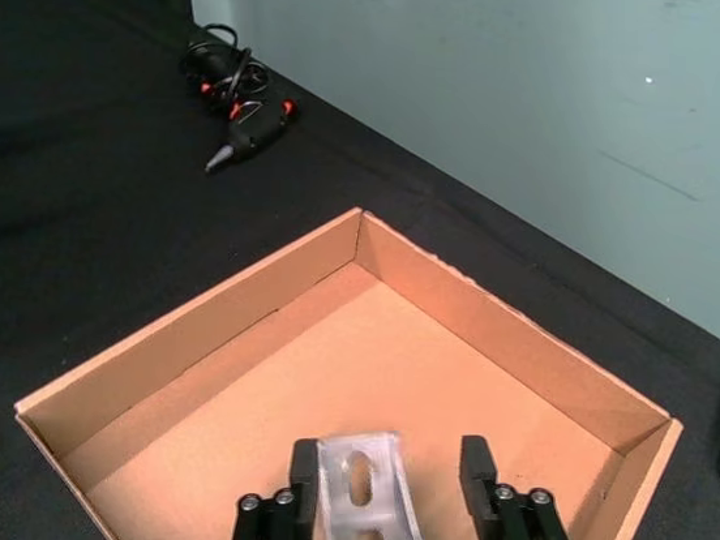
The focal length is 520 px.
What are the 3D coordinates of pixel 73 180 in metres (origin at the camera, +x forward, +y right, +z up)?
(0.350, -0.197, 0.061)

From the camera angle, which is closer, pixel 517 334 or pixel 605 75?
pixel 517 334

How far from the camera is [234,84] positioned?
40.1 cm

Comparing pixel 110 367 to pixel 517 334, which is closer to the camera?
pixel 110 367

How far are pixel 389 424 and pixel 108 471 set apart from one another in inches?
5.03

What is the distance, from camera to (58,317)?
26.8 centimetres

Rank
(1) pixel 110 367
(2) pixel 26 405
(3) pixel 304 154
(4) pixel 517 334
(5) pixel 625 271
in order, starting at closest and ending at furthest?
(2) pixel 26 405 → (1) pixel 110 367 → (4) pixel 517 334 → (3) pixel 304 154 → (5) pixel 625 271

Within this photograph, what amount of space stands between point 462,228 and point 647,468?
20.3 cm

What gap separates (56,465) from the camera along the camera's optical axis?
0.184 metres

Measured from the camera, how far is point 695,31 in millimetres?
497

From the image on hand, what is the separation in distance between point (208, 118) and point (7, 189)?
164mm

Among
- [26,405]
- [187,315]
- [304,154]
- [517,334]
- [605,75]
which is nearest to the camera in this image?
[26,405]

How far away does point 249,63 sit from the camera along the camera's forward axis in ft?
1.376

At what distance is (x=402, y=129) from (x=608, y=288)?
20.72 inches

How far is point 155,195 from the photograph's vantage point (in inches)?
13.91

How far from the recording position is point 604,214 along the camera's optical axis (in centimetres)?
63.8

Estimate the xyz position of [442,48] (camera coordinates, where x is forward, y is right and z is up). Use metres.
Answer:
(0.697, 0.111, 0.297)

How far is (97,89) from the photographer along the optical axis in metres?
0.441

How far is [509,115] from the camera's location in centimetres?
67.2

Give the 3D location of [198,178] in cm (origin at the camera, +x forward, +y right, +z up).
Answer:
(37.4, -11.7, 6.7)

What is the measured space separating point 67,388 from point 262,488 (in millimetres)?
91

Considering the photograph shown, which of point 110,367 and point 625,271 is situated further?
point 625,271

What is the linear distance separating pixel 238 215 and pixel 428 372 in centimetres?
16.8
